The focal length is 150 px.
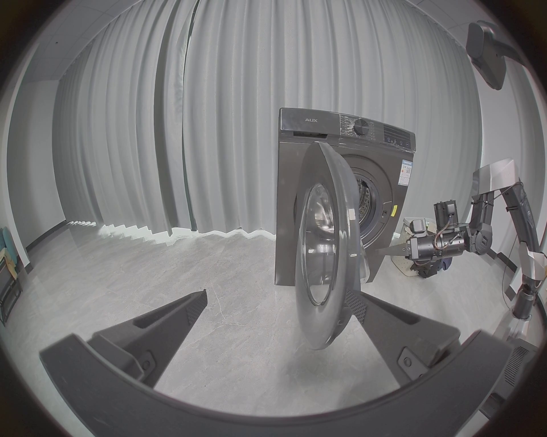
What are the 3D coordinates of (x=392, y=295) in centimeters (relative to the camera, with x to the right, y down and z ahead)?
(69.6, 45.4, 65.2)

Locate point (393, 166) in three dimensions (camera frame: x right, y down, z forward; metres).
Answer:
(0.489, -0.211, 0.482)

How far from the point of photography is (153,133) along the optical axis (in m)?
0.78

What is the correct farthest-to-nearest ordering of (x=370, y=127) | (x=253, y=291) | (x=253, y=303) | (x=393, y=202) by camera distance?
(x=253, y=291)
(x=253, y=303)
(x=393, y=202)
(x=370, y=127)

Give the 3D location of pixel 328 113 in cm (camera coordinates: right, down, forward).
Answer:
(19.3, -36.5, 43.4)

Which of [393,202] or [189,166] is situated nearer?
[393,202]

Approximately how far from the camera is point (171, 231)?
3.604 feet

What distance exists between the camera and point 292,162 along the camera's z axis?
51.1cm

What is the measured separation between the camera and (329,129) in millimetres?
448

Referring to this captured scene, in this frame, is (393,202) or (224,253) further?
(224,253)

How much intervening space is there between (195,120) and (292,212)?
999 millimetres

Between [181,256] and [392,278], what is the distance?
148.3cm

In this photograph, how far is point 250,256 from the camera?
1.03 metres

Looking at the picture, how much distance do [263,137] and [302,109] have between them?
0.59 m

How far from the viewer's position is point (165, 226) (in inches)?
41.78

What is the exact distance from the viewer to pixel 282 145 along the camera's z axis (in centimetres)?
48.8

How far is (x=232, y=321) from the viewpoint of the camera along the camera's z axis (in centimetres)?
57.5

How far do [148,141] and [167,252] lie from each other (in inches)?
33.57

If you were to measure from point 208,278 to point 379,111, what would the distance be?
1.66 m

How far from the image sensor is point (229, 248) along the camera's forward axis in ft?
3.62

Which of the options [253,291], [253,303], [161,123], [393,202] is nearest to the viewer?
[393,202]

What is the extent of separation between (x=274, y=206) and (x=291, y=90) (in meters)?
0.86

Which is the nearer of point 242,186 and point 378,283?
point 378,283
